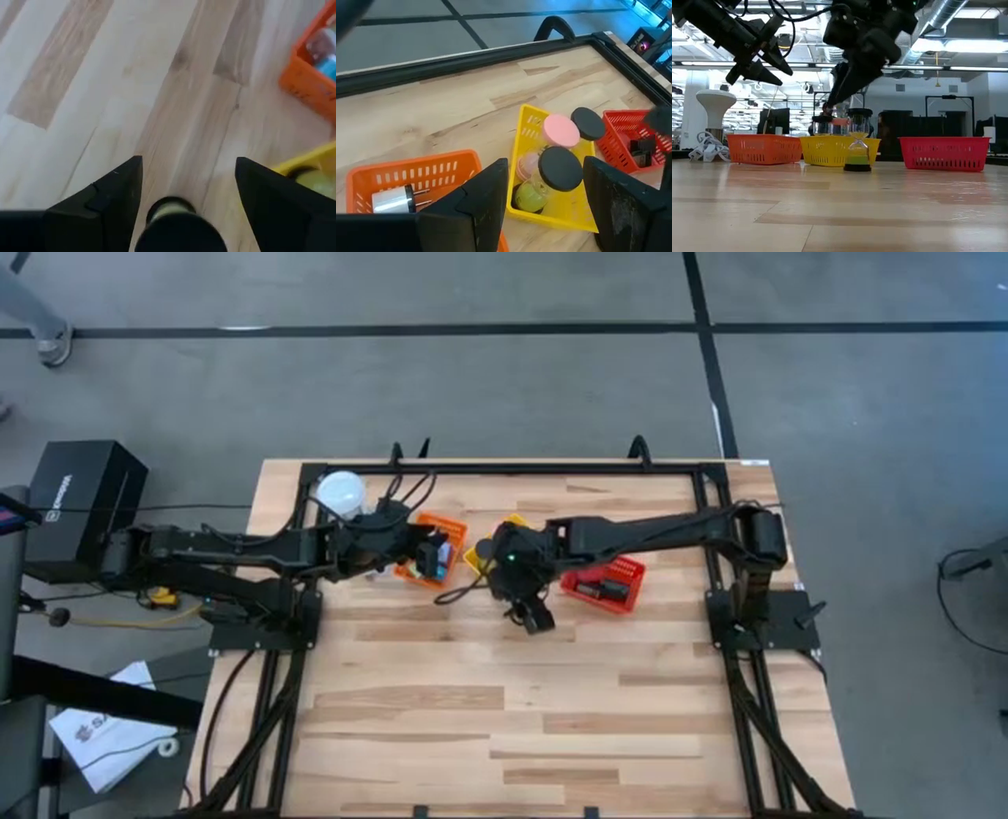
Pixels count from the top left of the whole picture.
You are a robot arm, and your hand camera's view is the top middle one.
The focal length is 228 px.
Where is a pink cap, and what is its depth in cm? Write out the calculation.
Location: (560, 131)
Edges: (542, 126), (580, 135)
Size in the image = sqrt((580 - 542)**2 + (135 - 126)**2) = 39 px
True size ~ 4.5 cm
Depth = focal length * true size / size in the image = 228 * 4.5 / 39 = 26.3 cm
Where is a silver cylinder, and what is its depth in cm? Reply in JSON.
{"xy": [392, 200], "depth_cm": 21.0}
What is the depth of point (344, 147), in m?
0.250
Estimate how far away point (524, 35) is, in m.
2.281
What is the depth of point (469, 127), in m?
0.330
